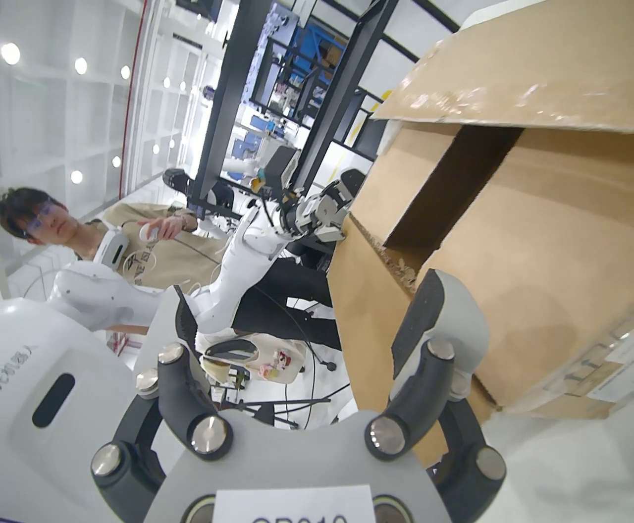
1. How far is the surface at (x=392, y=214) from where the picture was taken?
26.7 centimetres.
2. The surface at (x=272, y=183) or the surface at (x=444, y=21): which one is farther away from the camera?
The surface at (x=444, y=21).
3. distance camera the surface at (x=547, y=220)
12.5 centimetres.
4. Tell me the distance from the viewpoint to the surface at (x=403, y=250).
26.8 centimetres.
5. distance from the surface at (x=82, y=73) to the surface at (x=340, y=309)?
525.1 centimetres.
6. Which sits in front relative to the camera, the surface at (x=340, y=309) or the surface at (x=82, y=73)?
The surface at (x=340, y=309).
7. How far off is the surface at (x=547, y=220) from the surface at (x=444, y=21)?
74.8 centimetres.
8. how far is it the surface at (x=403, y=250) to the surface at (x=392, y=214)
4.3 centimetres.
